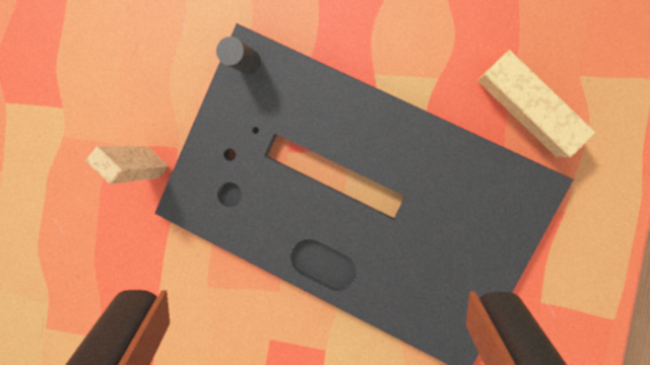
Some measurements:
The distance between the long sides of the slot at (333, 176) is 1.5 centimeters.
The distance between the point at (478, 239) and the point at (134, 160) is 20.0 centimeters.
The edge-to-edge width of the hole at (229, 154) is 0.8 centimeters.
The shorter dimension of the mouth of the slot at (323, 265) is 2.3 centimeters.
